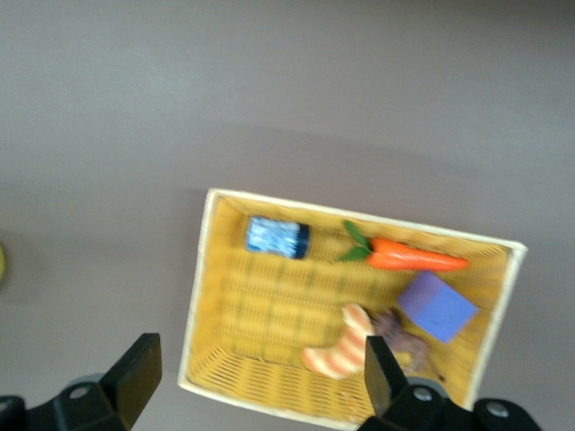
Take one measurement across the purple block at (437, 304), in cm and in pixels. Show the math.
Physical size ≈ 6.2 cm
Edges: (420, 326), (451, 287)
Size in pixels = sqrt((451 - 420)^2 + (326 - 287)^2) = 50 px
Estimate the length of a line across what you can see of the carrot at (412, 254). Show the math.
Physical size ≈ 14.4 cm
Edges: (358, 243), (466, 266)
Size in pixels = sqrt((466 - 358)^2 + (266 - 243)^2) = 110 px
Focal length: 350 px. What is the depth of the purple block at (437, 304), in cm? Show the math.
Depth = focal length * physical size / size in pixels = 350 * 6.2 / 50 = 43.4 cm
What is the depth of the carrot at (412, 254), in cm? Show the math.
Depth = focal length * physical size / size in pixels = 350 * 14.4 / 110 = 45.8 cm
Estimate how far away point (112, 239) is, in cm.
49.5
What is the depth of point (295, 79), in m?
0.451
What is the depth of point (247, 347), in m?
0.517
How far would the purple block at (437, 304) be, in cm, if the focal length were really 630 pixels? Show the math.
Depth = focal length * physical size / size in pixels = 630 * 6.2 / 50 = 78.1 cm
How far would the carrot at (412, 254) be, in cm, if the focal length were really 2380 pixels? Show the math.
Depth = focal length * physical size / size in pixels = 2380 * 14.4 / 110 = 311.6 cm
